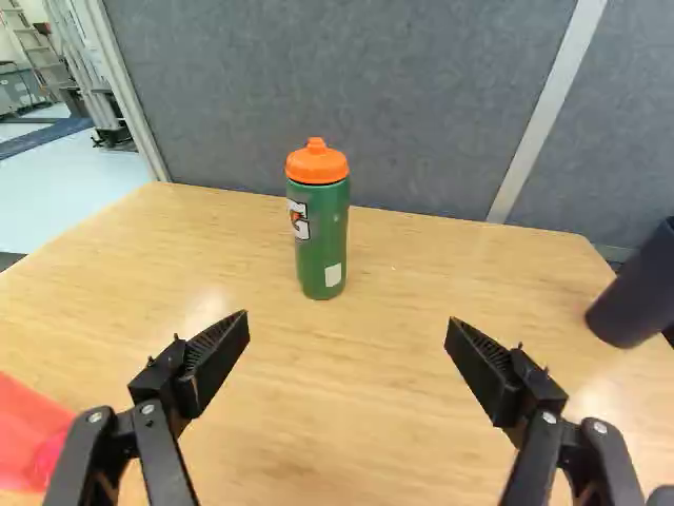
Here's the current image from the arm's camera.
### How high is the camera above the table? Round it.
It's 12in up.

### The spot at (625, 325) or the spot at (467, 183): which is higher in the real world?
The spot at (467, 183) is higher.

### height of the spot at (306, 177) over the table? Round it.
Its height is 8in.

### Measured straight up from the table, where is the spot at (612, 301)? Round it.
It's 2in up.

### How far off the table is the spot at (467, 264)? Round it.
Its height is 0in.

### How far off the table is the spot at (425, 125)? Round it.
Its height is 7in.

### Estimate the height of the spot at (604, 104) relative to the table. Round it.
Its height is 9in.

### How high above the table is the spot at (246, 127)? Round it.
It's 6in up.

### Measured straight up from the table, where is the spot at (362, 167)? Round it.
Its height is 3in.

